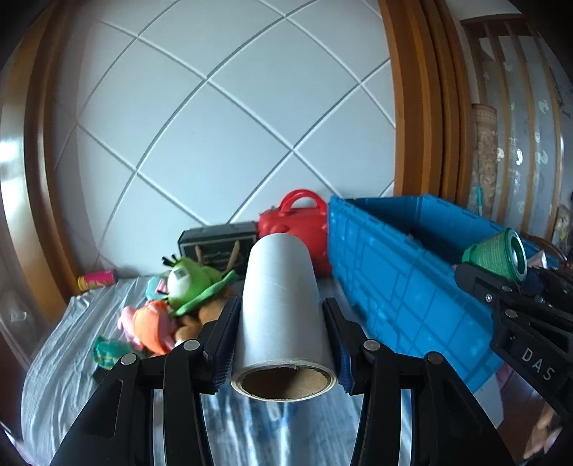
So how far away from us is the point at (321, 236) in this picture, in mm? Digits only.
691

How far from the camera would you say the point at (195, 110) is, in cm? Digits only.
63.6

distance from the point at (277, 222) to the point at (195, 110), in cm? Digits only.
50.4

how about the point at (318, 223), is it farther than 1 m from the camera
no

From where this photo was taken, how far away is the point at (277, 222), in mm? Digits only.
692

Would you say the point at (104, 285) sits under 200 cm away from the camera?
yes

